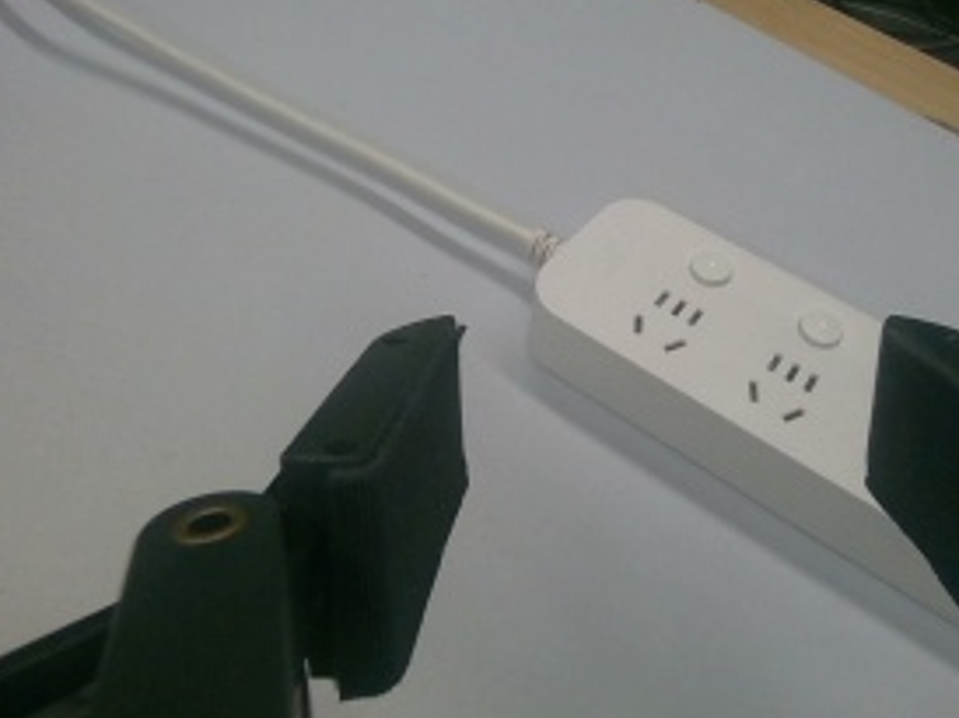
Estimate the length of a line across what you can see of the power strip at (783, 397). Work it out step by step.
Real size ~ 7.2 cm
Opposite edges: (731, 482), (842, 303)
Apparent size = sqrt((842 - 731)**2 + (482 - 303)**2) = 211 px
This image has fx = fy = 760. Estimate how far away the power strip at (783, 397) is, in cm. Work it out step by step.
Depth = focal length * real size / apparent size = 760 * 7.2 / 211 = 25.9 cm
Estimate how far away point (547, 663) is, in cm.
20.5
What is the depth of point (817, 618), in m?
0.221
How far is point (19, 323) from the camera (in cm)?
25.4
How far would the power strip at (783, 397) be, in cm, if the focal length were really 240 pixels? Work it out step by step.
Depth = focal length * real size / apparent size = 240 * 7.2 / 211 = 8.2 cm
